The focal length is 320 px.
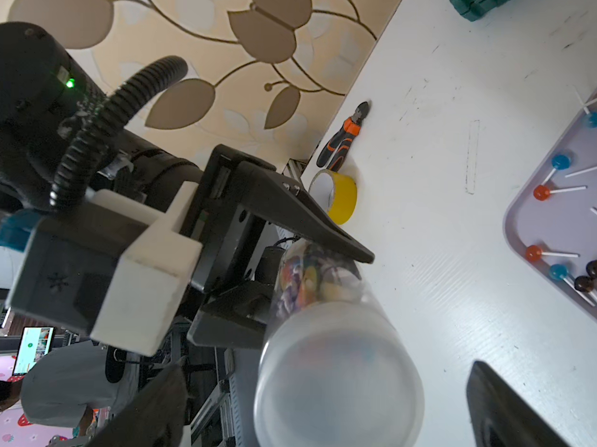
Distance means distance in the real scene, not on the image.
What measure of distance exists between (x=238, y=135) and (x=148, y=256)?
2.119 ft

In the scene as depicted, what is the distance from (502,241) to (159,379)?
1.186 ft

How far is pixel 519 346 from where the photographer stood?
1.040 ft

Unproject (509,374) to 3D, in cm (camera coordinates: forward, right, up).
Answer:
(32.3, 21.4, -14.2)

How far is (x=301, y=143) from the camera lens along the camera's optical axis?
769 millimetres

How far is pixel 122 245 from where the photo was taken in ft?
0.37

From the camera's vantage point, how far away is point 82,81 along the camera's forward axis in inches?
7.13

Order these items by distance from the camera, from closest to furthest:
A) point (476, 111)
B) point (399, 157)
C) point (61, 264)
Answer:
point (61, 264), point (476, 111), point (399, 157)

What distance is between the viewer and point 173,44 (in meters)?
0.58

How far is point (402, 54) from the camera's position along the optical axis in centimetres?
50.3

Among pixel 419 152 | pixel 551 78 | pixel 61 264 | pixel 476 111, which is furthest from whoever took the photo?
pixel 419 152

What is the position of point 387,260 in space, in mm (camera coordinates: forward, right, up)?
(479, 135, -50)

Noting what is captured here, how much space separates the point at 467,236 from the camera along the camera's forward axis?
1.232 ft

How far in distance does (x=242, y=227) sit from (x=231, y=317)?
4.6cm

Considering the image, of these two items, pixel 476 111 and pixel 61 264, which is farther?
pixel 476 111

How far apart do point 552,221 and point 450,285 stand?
13.0 centimetres

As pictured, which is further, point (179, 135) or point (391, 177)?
point (179, 135)

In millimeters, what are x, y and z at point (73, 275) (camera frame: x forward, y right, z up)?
(110, -72, -15)

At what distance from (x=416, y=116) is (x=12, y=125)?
448 millimetres

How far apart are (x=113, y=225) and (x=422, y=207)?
398 millimetres

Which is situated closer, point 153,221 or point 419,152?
point 153,221

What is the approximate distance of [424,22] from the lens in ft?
1.54

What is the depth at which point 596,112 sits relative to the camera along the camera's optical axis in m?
0.28
